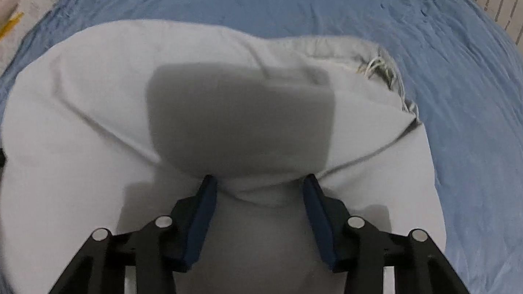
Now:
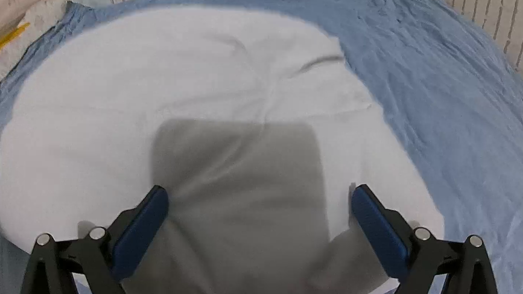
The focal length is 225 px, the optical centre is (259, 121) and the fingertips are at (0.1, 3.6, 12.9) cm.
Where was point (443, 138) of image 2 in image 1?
[459, 171]
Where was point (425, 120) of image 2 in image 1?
[445, 149]
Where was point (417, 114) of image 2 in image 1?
[439, 141]
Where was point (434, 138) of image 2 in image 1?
[451, 171]
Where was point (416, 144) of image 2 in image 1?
[435, 181]
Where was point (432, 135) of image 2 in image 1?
[450, 169]
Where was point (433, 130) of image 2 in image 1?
[451, 162]
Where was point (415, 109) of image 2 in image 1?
[437, 135]
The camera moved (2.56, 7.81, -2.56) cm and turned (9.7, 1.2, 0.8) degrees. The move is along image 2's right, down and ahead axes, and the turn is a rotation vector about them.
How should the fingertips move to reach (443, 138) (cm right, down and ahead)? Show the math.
In image 1: (459, 171)
Lens distortion: too large to triangulate
Depth ≈ 22.1 cm
Right of the camera ≈ 24.3 cm
Down from the camera ≈ 2.2 cm
Offset = (right, down, depth) - fingertips = (24.3, 2.2, 22.1) - (0.1, 3.6, 12.9) = (24.2, -1.4, 9.2) cm
Between the fingers? no
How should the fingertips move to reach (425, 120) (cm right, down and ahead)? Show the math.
In image 1: (445, 149)
Lens distortion: too large to triangulate
Depth ≈ 24.7 cm
Right of the camera ≈ 22.8 cm
Down from the camera ≈ -0.2 cm
Offset = (right, down, depth) - fingertips = (22.8, -0.2, 24.7) - (0.1, 3.6, 12.9) = (22.7, -3.8, 11.8) cm
Between the fingers? no
